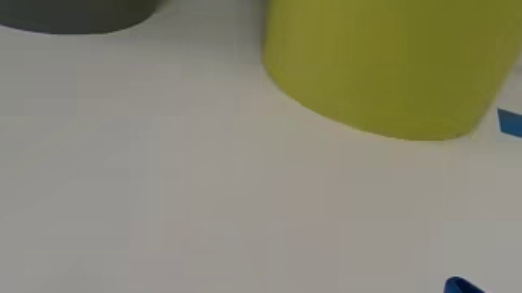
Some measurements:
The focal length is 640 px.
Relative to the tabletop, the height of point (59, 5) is 2.1 centimetres.
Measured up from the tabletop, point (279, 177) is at 0.0 centimetres.
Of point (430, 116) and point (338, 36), point (338, 36) is higher.
